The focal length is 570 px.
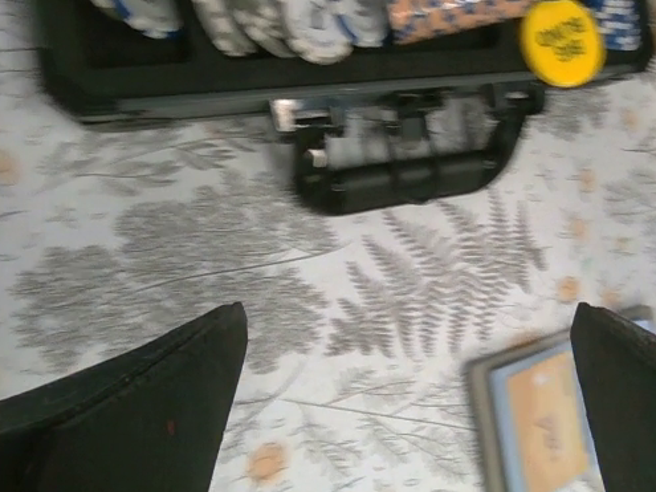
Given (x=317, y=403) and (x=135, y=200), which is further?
(x=317, y=403)

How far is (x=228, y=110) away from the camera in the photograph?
0.893 ft

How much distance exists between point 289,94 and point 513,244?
17.9 centimetres

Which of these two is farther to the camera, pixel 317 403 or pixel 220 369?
pixel 317 403

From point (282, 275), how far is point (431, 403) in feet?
0.393

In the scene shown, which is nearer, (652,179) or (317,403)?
(317,403)

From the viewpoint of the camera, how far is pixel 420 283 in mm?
337

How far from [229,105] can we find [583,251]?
0.253 m

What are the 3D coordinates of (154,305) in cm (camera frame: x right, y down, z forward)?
(-8.3, 2.9, 29.6)

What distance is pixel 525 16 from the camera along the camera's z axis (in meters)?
0.293

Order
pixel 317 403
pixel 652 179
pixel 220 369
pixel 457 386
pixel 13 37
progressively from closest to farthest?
pixel 220 369, pixel 13 37, pixel 317 403, pixel 457 386, pixel 652 179

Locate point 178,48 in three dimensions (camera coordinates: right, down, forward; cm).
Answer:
(-6.2, -8.4, 25.5)

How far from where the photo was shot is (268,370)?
31.1 centimetres

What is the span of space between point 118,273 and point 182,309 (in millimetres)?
34

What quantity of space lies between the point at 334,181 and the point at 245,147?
50 mm

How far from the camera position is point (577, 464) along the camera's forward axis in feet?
1.175

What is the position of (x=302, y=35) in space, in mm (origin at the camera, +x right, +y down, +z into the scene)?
(-10, -91, 251)

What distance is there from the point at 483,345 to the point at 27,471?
30.9cm

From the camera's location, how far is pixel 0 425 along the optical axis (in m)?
0.077

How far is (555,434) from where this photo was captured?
1.150ft

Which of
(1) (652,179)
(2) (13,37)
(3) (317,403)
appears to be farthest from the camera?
(1) (652,179)

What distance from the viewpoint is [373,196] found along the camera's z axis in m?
0.305

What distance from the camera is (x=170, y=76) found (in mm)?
247
